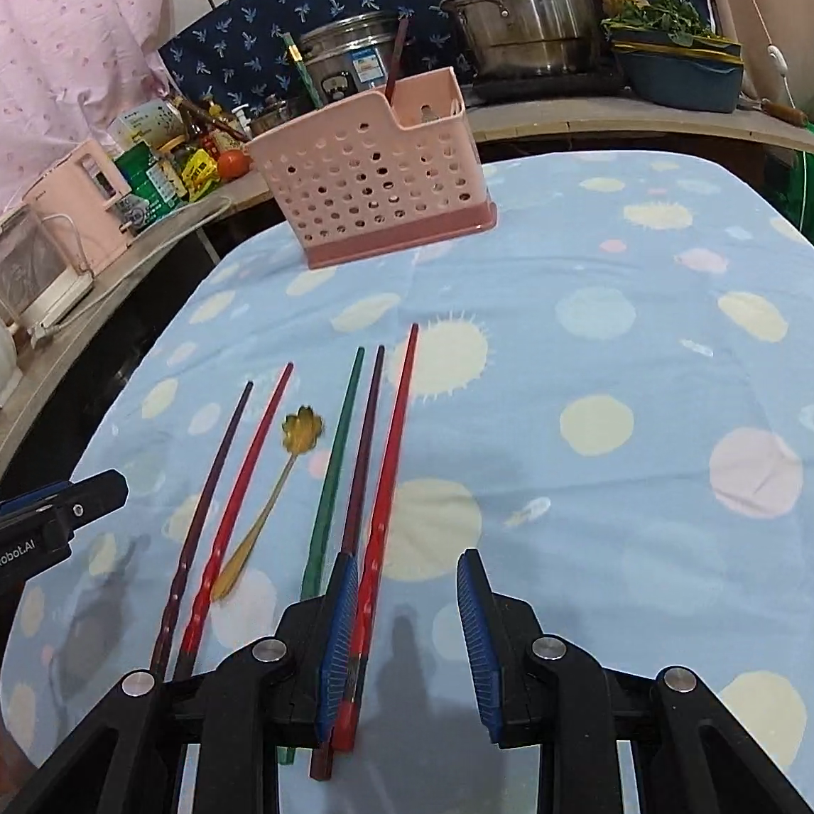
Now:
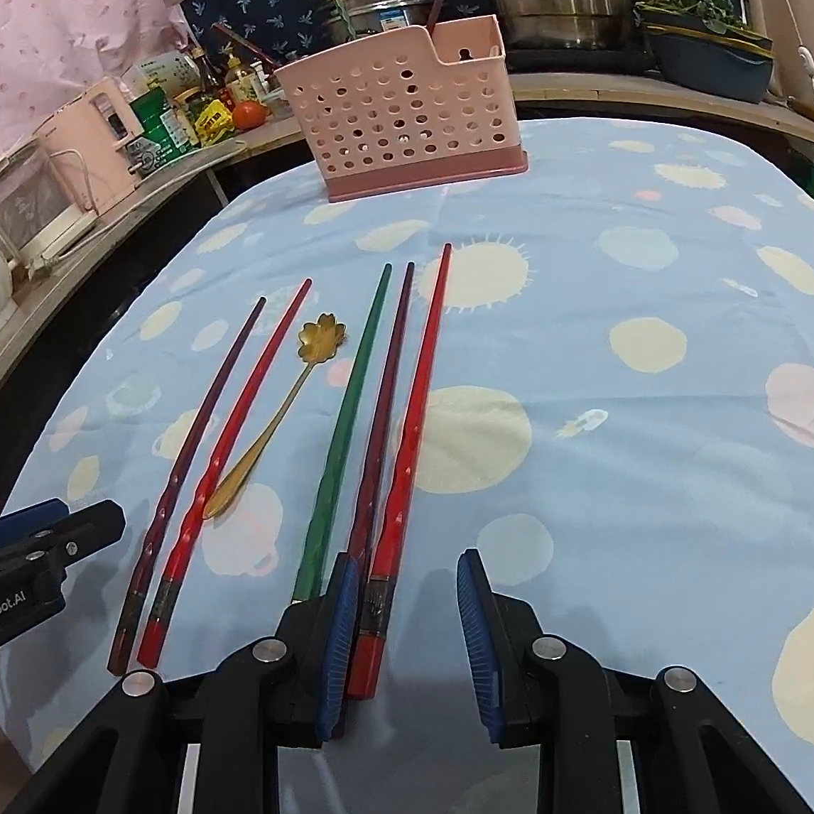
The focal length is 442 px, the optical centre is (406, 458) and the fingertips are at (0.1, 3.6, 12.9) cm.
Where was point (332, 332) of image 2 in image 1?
[310, 424]
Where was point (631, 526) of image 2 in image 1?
[566, 608]
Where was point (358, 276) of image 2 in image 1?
[334, 360]
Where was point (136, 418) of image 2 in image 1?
[146, 500]
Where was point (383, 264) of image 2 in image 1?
[356, 347]
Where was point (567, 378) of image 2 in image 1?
[517, 468]
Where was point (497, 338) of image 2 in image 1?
[458, 427]
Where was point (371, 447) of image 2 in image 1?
[346, 538]
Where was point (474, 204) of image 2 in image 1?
[442, 273]
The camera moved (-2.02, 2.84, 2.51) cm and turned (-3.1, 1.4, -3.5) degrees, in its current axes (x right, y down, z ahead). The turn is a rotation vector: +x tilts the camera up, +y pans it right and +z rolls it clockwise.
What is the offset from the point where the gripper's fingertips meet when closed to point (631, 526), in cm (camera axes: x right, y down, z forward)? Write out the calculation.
Match in image 1: (566, 608)
Lens distortion: too large to triangulate
Depth: about 12.6 cm
Right of the camera: about 7.1 cm
Down from the camera: about 2.2 cm
Offset = (right, down, depth) - fingertips = (7.1, 2.2, 12.6) - (0.1, 3.6, 12.9) = (7.0, -1.4, -0.3) cm
Between the fingers? no
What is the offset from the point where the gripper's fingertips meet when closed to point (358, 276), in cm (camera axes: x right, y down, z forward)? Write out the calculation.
Match in image 1: (334, 360)
Lens distortion: too large to triangulate
Depth: about 25.3 cm
Right of the camera: about -3.0 cm
Down from the camera: about -11.1 cm
Offset = (right, down, depth) - fingertips = (-3.0, -11.1, 25.3) - (0.1, 3.6, 12.9) = (-3.1, -14.7, 12.4) cm
Between the fingers? no
